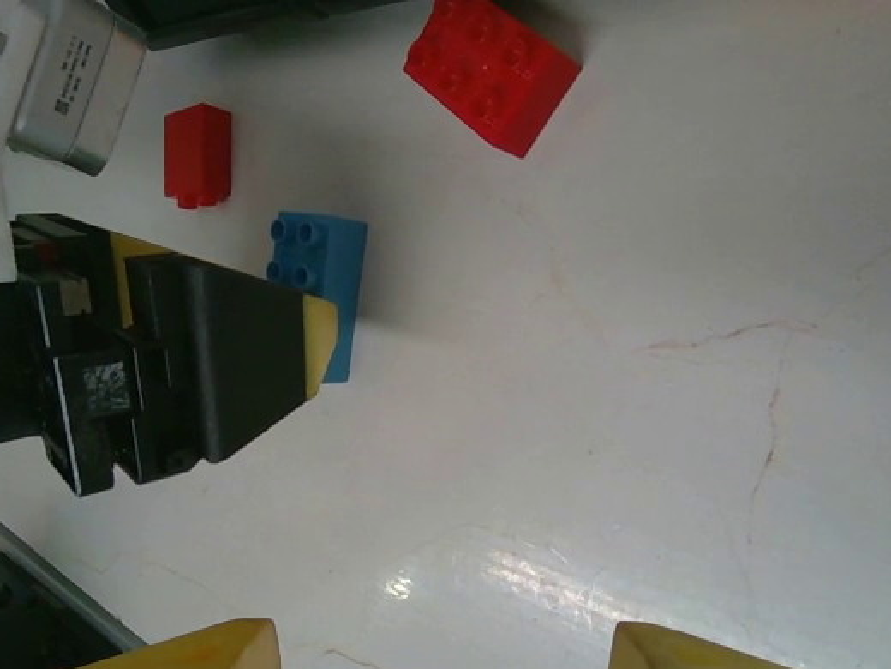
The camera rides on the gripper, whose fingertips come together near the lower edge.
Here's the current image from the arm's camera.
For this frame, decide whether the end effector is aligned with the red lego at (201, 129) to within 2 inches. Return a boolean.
false

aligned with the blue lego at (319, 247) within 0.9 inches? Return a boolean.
false

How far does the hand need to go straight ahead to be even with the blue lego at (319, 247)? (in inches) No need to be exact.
about 7 inches

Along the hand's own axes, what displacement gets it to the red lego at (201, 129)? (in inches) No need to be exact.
4 inches left, 2 inches up, 10 inches forward

